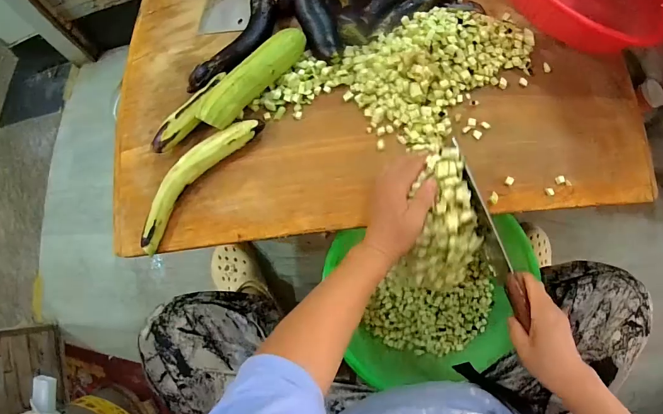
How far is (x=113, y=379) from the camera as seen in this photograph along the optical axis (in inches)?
31.83

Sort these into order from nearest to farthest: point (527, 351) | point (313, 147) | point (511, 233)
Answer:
1. point (527, 351)
2. point (313, 147)
3. point (511, 233)

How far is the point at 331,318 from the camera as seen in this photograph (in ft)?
1.209

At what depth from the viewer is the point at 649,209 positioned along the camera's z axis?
0.794 metres

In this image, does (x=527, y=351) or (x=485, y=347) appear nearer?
(x=527, y=351)

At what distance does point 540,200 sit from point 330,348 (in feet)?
1.169

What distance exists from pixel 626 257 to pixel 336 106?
2.794ft

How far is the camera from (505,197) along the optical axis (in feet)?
1.617

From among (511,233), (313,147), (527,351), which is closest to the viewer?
(527,351)

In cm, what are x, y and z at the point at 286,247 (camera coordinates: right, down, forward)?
(-10.3, 8.9, 87.4)

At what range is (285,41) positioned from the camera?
503mm

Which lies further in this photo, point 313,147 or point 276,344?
point 313,147

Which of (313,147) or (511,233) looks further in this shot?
(511,233)

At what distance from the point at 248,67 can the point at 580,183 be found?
0.500 meters

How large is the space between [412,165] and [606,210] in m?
0.718

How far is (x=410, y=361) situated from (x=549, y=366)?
32.9 centimetres

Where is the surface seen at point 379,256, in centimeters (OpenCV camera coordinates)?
(5.4, 5.5, 42.5)

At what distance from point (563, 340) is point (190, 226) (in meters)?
0.489

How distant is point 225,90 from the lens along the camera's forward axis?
47.5 centimetres

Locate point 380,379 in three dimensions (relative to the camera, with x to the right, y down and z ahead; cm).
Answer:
(6.9, 26.4, 55.0)

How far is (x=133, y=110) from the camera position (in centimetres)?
55.0

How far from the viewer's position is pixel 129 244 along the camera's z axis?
1.682 ft

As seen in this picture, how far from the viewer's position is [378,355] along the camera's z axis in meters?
0.632
